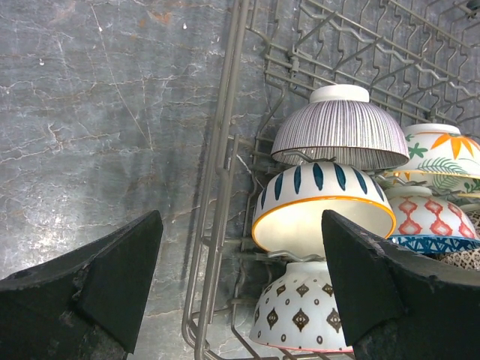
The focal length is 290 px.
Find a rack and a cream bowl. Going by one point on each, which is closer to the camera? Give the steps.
Rack: pixel (409, 50), depth ≈ 40.1 cm
Cream bowl: pixel (292, 202), depth ≈ 19.8 cm
Comparison: 19.8 < 40.1
Closer to the camera: cream bowl
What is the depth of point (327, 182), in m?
0.200
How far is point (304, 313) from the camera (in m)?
0.197
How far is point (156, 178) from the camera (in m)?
0.251
